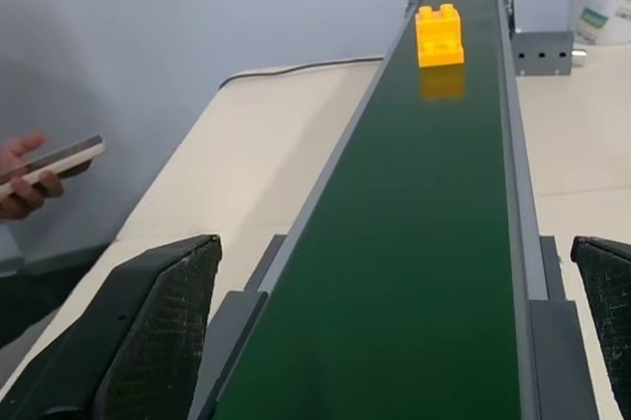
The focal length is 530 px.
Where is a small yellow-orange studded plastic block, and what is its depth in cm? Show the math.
Location: (439, 27)
Edge pixels: (416, 37), (460, 32)
Apparent size = √((460 − 416)² + (37 − 32)²) = 44 px
True size ≈ 2.9 cm
Depth = focal length × true size / apparent size = 530 × 2.9 / 44 = 34.9 cm
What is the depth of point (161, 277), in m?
0.076
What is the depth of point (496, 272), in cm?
16.7
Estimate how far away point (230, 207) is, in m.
0.404
